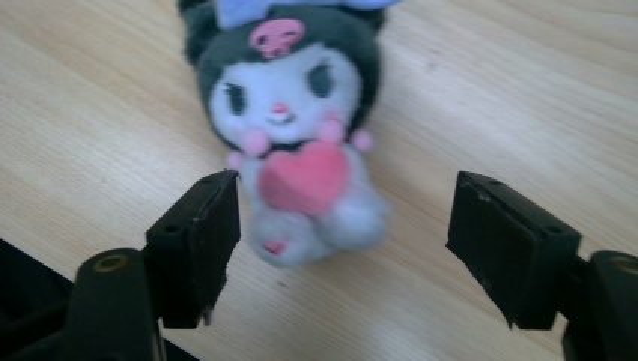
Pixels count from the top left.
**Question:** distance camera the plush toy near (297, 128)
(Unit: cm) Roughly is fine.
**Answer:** 12

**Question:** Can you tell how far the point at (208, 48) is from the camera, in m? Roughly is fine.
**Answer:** 0.12

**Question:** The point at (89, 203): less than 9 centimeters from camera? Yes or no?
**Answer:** No.

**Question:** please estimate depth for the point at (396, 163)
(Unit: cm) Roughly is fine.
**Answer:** 16

